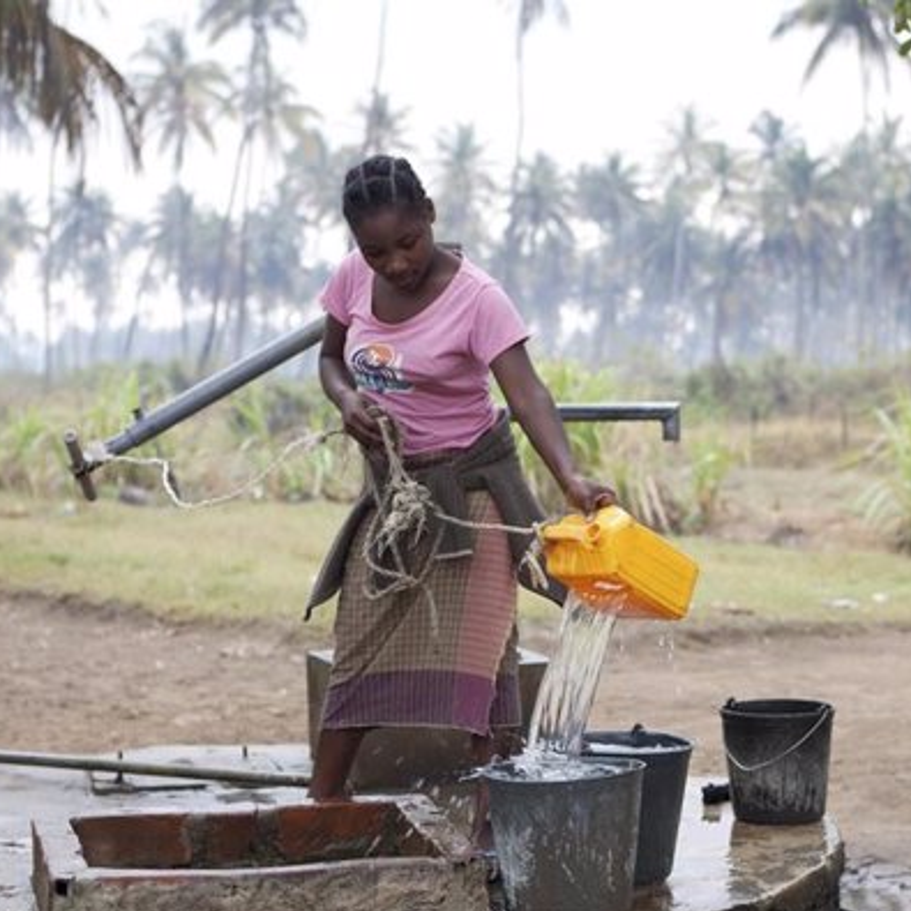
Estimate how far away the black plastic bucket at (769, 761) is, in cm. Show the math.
Endpoints: (778, 697), (778, 826)
True size: about 30.1 cm
Apparent size = 826 - 697 = 129 px
Focal length: about 1720 px
Depth = focal length * true size / apparent size = 1720 * 30.1 / 129 = 401.3 cm
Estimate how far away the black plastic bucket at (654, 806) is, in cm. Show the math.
Endpoints: (595, 730), (656, 887)
True size: about 34.6 cm
Apparent size = sqrt((656 - 595)^2 + (887 - 730)^2) = 168 px
Depth = focal length * true size / apparent size = 1720 * 34.6 / 168 = 354.2 cm
